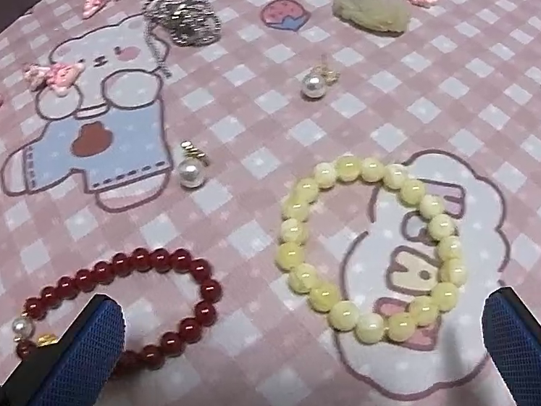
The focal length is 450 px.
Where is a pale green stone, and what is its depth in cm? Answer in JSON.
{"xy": [371, 12], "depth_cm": 22.8}
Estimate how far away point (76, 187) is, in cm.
17.2
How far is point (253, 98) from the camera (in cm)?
19.9
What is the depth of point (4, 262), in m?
0.150
